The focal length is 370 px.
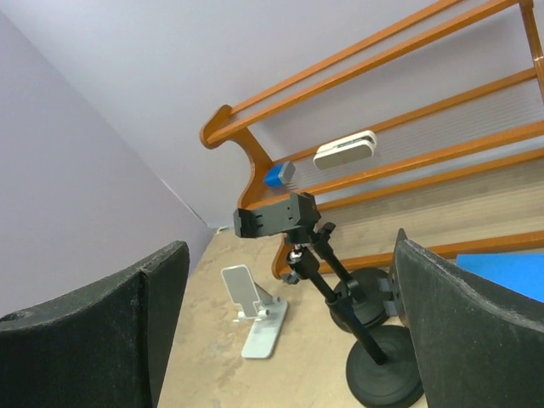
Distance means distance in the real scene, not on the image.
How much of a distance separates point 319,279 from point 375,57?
0.924ft

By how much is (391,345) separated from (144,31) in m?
0.686

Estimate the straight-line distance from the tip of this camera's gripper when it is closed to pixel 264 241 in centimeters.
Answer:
71.8

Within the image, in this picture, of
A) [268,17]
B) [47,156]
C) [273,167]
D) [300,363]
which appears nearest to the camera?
[300,363]

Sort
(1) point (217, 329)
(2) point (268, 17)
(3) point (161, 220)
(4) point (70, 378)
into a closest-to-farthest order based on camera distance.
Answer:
(4) point (70, 378), (2) point (268, 17), (1) point (217, 329), (3) point (161, 220)

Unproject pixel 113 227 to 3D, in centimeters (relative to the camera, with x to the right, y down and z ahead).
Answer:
(-36.3, 5.4, 87.0)

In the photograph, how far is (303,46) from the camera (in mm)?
618

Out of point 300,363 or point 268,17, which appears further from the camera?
point 268,17

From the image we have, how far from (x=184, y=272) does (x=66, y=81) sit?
89.9 cm

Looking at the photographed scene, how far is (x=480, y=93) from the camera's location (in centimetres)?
50.4

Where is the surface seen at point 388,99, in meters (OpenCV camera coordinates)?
(0.198, -0.177, 0.618)

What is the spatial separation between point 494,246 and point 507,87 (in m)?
0.216

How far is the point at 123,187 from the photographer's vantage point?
0.916m

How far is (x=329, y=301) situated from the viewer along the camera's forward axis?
398mm

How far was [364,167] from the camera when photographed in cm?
57.7

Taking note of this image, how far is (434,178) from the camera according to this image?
0.638 metres

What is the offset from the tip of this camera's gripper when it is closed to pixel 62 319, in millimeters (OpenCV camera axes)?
(-50, 5, -74)

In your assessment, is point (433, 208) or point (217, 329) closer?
point (433, 208)

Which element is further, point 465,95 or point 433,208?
point 433,208

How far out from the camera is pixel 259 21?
24.28 inches

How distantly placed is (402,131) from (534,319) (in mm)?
554

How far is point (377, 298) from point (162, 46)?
1.964 ft

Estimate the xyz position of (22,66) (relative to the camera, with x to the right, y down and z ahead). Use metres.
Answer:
(-0.523, -0.288, 0.809)

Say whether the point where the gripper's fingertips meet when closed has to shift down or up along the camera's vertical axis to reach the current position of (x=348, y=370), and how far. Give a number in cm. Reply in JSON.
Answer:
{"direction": "down", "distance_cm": 20.3}

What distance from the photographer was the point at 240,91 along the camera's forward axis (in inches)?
28.60

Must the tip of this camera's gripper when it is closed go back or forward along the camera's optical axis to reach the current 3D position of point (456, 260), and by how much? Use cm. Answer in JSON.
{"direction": "forward", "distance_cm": 34.4}

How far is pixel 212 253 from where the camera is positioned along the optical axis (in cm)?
97.4
